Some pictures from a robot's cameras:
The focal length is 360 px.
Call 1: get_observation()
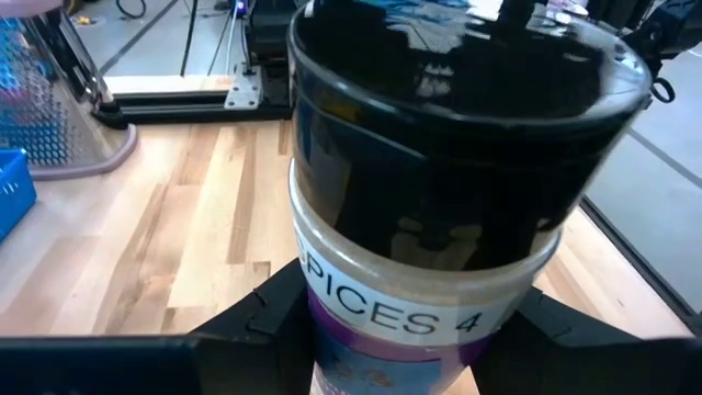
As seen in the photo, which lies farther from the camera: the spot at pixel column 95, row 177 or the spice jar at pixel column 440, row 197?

spot at pixel column 95, row 177

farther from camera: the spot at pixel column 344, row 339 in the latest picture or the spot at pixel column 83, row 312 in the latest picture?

spot at pixel column 83, row 312 in the latest picture

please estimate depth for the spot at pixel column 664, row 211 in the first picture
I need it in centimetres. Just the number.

176.0

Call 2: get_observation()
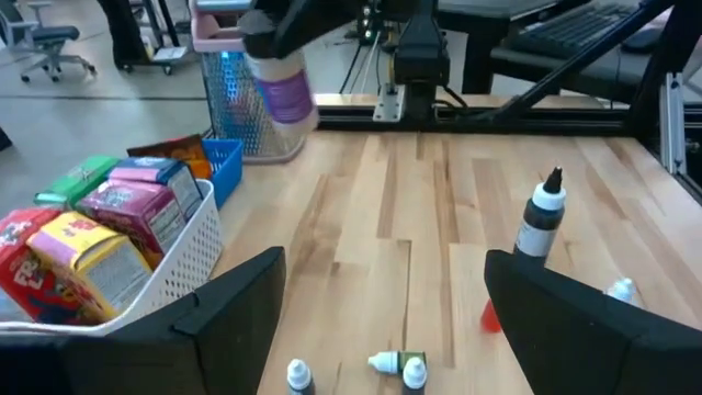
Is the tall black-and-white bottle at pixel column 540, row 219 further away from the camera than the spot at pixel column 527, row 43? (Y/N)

N.

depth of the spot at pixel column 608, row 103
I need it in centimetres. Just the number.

68.7

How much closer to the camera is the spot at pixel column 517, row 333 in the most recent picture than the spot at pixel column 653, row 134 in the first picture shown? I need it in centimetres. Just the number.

218.1

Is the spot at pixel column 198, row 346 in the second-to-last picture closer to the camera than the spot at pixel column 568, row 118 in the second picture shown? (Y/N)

Y.

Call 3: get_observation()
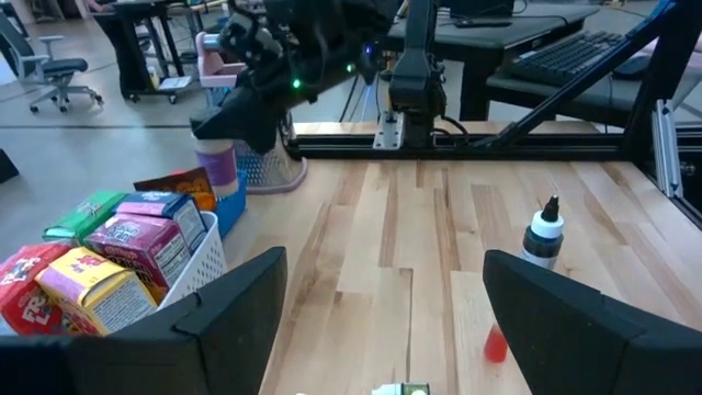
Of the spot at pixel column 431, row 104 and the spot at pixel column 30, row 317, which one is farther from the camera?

spot at pixel column 431, row 104

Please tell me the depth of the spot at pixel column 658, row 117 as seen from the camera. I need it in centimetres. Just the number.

54.0

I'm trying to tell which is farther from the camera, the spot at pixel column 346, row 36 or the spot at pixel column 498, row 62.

spot at pixel column 498, row 62

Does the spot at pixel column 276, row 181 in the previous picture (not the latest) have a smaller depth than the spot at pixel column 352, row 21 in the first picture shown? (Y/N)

N.

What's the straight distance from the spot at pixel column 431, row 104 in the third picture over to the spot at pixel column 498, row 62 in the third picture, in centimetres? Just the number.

34.1

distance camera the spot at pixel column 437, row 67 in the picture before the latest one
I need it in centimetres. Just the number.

57.2

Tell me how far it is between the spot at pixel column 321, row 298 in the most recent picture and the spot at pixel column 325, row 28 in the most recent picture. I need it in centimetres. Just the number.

28.4

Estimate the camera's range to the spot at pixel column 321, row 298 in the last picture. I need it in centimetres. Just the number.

40.5

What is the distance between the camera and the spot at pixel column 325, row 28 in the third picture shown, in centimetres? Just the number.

33.7

